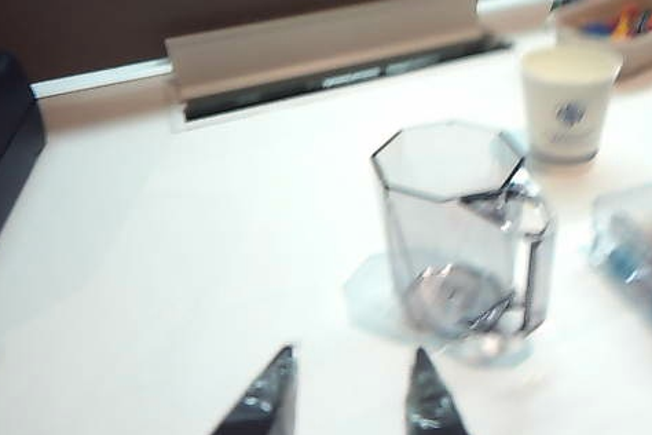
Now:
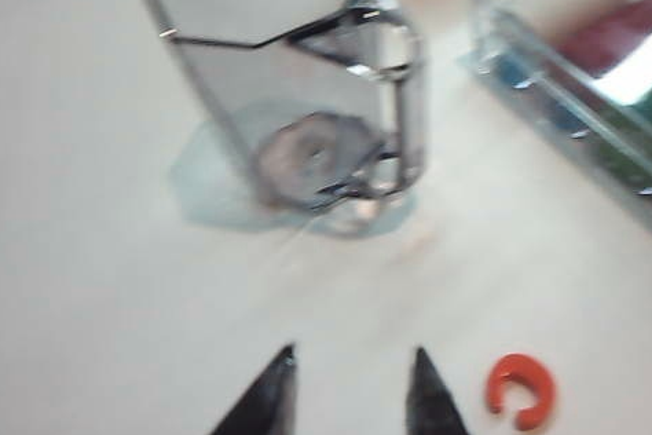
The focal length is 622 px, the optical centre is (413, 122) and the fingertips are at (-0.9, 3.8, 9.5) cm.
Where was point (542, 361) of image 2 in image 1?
out of view
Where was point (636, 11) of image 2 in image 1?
out of view
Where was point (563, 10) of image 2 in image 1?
out of view
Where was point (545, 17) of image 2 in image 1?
out of view
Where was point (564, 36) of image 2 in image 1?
out of view
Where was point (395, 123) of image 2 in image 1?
[525, 279]
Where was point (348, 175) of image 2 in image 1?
[482, 315]
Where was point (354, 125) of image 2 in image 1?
[488, 281]
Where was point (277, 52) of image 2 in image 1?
[453, 208]
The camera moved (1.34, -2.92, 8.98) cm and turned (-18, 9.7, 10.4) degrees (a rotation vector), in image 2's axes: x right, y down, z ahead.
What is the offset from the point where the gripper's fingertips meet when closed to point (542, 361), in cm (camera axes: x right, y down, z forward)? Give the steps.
In image 1: out of view, so can't triangulate
Depth by eye ≈ 22.3 cm
Right of the camera = (x - centre x) · depth / focal length = (542 - 413) · 22.3 / 622 = 4.6 cm
Down from the camera = (y - centre y) · depth / focal length = (361 - 122) · 22.3 / 622 = 8.6 cm
From the fingertips = (right, down, depth) - fingertips = (4.6, 8.6, 22.3) - (-0.9, 3.8, 9.5) = (5.5, 4.8, 12.8) cm
Between the fingers? no
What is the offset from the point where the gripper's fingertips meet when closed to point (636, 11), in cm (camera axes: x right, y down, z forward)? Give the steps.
In image 1: out of view, so can't triangulate
Depth by eye ≈ 28.4 cm
Right of the camera = (x - centre x) · depth / focal length = (636 - 413) · 28.4 / 622 = 10.2 cm
Down from the camera = (y - centre y) · depth / focal length = (11 - 122) · 28.4 / 622 = -5.1 cm
From the fingertips = (right, down, depth) - fingertips = (10.2, -5.1, 28.4) - (-0.9, 3.8, 9.5) = (11.1, -8.9, 18.9) cm
Between the fingers? no
